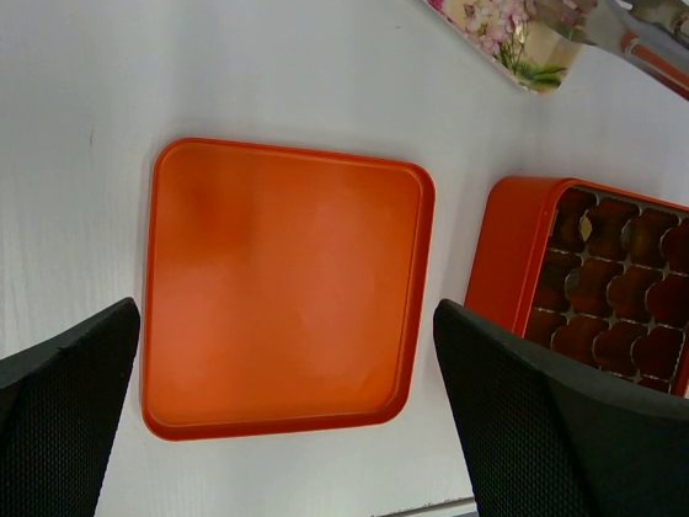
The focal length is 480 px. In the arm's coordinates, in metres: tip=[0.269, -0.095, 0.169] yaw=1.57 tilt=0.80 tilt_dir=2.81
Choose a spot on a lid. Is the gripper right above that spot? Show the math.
Lid: pixel (288, 251)
Where the gripper would land: (207, 252)
Offset right in the picture ≈ 0.052 m
Offset up in the picture ≈ -0.001 m
Picture right, in the arm's axes = (cos(yaw), sin(yaw)) = (cos(1.57), sin(1.57)) = (0.001, 1.000)
Picture up, in the arm's axes = (-sin(yaw), cos(yaw)) = (-1.000, 0.001)
Move = offset right × picture right + offset up × picture up = 0.052 × (0.001, 1.000) + (-0.001) × (-1.000, 0.001) = (0.001, 0.052) m
New position = tip + move = (0.269, -0.095) + (0.001, 0.052) = (0.270, -0.043) m
Distance to move = √(0.001² + 0.052²) = 0.052 m
Lined up (within 0.02 m)? 0.052 ≥ 0.02, so no
